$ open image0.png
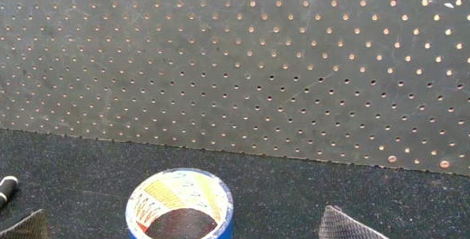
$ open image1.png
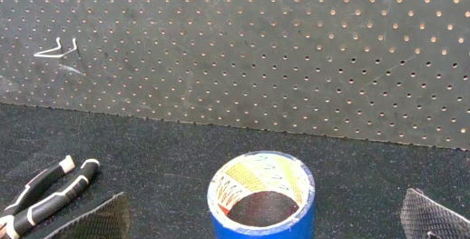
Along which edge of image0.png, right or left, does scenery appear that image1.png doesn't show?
right
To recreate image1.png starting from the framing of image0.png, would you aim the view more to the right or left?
left
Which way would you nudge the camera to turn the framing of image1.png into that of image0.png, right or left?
right
